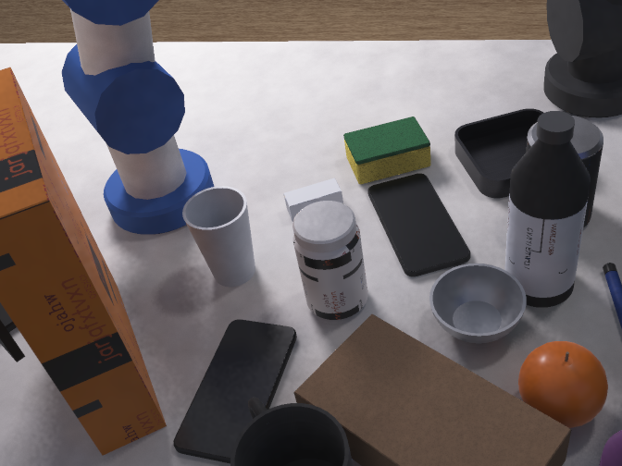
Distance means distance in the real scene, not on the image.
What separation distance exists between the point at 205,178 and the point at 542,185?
1.365 feet

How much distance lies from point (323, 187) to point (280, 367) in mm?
240

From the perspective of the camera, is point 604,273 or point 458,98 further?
point 458,98

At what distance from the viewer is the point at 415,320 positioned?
72.2 centimetres

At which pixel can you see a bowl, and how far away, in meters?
(478, 302), 0.721 meters

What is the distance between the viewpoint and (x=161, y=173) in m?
0.845

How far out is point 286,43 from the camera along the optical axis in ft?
3.777

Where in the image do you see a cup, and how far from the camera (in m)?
[226,239], 0.734 m

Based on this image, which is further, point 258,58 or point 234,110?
point 258,58

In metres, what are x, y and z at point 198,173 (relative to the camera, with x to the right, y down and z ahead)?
(-0.134, -0.071, 0.885)

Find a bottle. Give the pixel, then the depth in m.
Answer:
(547, 213), 0.625 m

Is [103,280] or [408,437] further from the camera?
[103,280]

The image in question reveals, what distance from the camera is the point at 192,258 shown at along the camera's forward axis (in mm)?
832

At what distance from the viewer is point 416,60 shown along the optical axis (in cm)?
106.5

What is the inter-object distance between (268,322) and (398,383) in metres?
0.181

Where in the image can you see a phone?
[417,225]

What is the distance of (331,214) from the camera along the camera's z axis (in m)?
0.684

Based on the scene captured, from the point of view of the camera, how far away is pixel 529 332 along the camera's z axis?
2.269 feet

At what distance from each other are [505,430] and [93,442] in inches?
13.81

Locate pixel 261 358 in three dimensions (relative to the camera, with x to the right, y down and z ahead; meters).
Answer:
(-0.047, 0.120, 0.706)

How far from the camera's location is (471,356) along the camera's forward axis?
68.2cm
